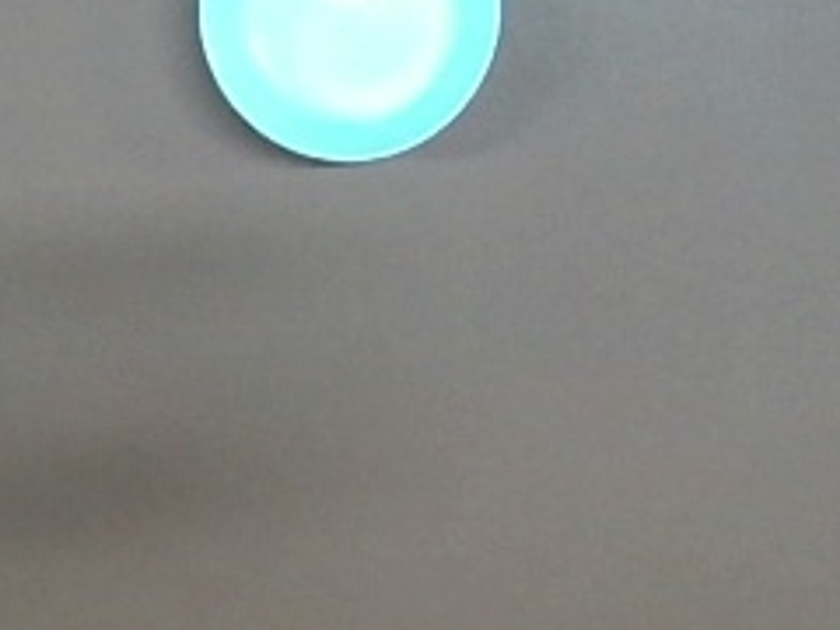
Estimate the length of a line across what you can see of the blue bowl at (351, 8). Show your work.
Actual span ~ 12.5 cm
Opposite edges: (197, 8), (502, 8)
Apparent span = 502 - 197 = 305 px
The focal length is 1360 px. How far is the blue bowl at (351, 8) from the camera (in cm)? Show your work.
Distance = focal length * actual span / apparent span = 1360 * 12.5 / 305 = 55.7 cm
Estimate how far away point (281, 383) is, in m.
0.610
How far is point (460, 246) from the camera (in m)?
0.599
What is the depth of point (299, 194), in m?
0.594
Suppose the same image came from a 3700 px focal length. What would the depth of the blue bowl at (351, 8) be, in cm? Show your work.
Distance = focal length * actual span / apparent span = 3700 * 12.5 / 305 = 151.6 cm
